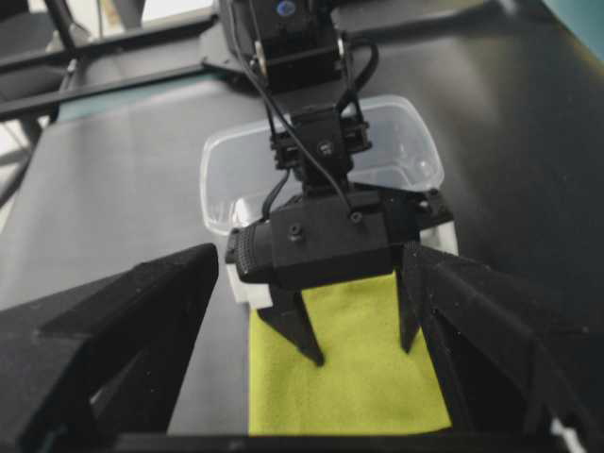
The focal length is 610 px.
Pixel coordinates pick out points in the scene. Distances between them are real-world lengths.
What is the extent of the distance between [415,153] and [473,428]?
0.46m

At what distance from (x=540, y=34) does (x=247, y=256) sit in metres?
0.56

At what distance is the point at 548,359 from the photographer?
0.261 feet

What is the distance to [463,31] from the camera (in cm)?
74.8

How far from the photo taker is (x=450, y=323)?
12.3cm

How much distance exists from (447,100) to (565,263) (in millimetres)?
245

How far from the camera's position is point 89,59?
2.763ft

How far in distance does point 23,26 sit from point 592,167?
138.3cm

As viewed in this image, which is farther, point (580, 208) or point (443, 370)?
point (580, 208)

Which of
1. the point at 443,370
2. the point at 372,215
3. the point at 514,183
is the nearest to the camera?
the point at 443,370

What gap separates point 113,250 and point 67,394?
51.1cm

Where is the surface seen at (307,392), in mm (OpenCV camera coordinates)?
(6, 107, 419)

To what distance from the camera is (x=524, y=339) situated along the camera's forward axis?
8.5cm

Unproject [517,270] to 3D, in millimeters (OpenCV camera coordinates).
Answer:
(174, 28, 486)

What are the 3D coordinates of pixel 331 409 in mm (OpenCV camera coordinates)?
(22, 115, 407)

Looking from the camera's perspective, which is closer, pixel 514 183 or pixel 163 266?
pixel 163 266

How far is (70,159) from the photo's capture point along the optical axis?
0.68m

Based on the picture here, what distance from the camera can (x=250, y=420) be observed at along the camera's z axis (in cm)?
41.1

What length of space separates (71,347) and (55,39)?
905 millimetres

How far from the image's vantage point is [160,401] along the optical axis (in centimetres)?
12.1

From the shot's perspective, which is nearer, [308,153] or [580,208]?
[308,153]

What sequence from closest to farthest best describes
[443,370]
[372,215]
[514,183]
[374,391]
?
[443,370]
[372,215]
[374,391]
[514,183]

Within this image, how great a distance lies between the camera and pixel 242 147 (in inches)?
22.56
